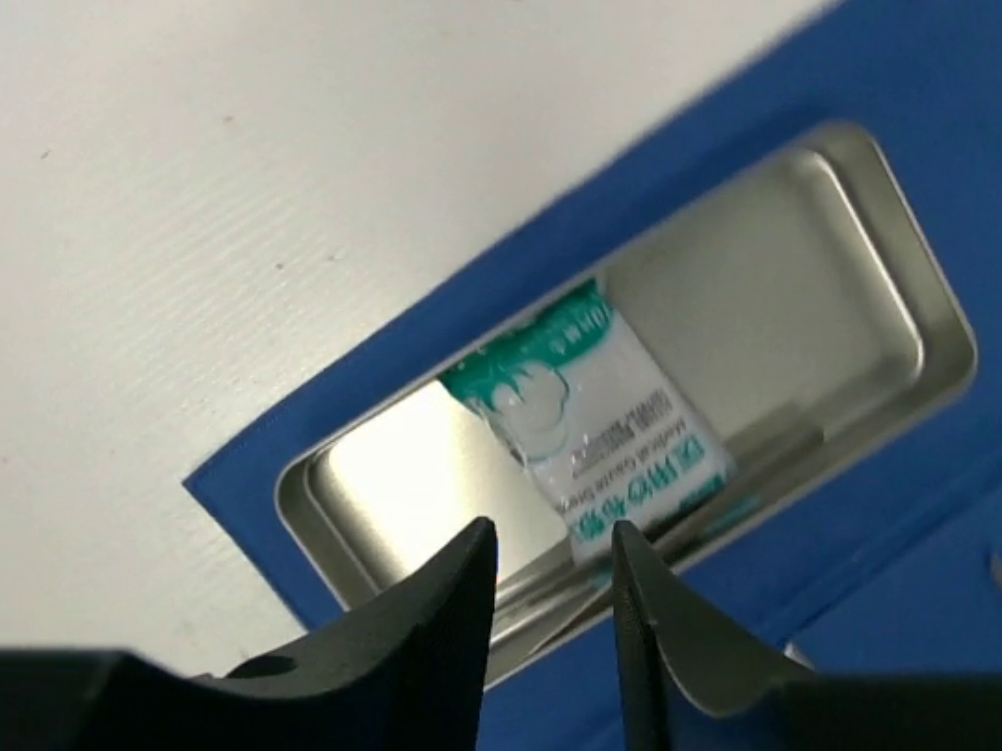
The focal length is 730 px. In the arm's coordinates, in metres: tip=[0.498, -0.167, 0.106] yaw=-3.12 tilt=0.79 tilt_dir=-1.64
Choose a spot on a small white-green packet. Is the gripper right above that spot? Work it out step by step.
Small white-green packet: at (569, 387)
Spot straight below the gripper: (541, 485)
Offset right in the picture ≈ 0.008 m
Offset up in the picture ≈ 0.029 m
Picture right, in the arm's axes = (cos(yaw), sin(yaw)) = (cos(-3.12), sin(-3.12)) = (-1.000, -0.022)
Picture up, in the arm's axes = (-sin(yaw), cos(yaw)) = (0.022, -1.000)
Move = offset right × picture right + offset up × picture up = 0.008 × (-1.000, -0.022) + 0.029 × (0.022, -1.000) = (-0.007, -0.029) m
New position = tip + move = (0.498, -0.167) + (-0.007, -0.029) = (0.491, -0.196) m
Distance to move = √((-0.007)² + (-0.029)²) = 0.030 m
Lined up (within 0.02 m)? 0.030 ≥ 0.02, so no
